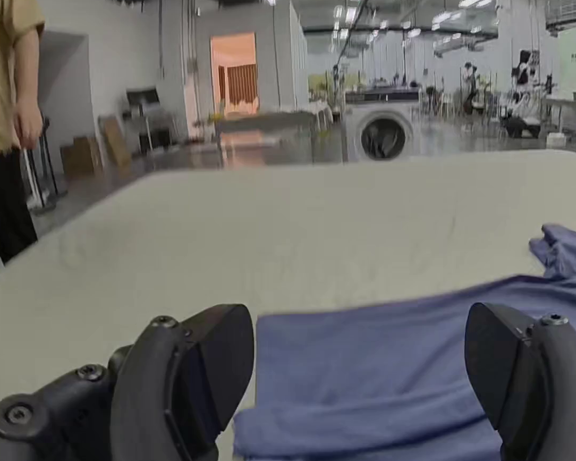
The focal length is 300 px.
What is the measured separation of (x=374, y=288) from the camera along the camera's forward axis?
0.443 meters

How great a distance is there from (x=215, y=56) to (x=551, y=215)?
7.741 metres

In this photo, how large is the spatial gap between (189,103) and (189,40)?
1.507m

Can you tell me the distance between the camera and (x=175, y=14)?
5.324m

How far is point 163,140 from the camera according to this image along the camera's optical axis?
5.823 metres

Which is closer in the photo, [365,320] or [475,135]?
[365,320]

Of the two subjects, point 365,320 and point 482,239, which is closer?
point 365,320

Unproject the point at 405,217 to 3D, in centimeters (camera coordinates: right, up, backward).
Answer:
(26.2, 2.5, -64.2)

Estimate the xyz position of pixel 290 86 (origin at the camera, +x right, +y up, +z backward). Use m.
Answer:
(-0.046, 3.316, -6.479)

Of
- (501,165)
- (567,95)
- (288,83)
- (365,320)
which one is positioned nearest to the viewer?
(365,320)

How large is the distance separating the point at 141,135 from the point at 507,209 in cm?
638.2

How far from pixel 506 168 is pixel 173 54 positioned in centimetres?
695.2

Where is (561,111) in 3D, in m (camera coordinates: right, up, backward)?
(5.215, 2.101, -3.758)

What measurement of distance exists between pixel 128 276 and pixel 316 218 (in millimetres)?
427

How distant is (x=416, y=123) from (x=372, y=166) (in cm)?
132.0

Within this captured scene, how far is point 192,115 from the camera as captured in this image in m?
6.480

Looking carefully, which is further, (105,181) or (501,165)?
(105,181)

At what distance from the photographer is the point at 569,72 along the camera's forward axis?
10.414 ft

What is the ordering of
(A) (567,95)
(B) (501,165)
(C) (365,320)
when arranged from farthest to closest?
(A) (567,95) → (B) (501,165) → (C) (365,320)

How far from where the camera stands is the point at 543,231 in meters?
0.429

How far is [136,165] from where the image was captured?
478.8 cm

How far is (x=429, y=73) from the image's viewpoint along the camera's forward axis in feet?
22.878

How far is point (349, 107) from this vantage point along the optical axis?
80.39 inches
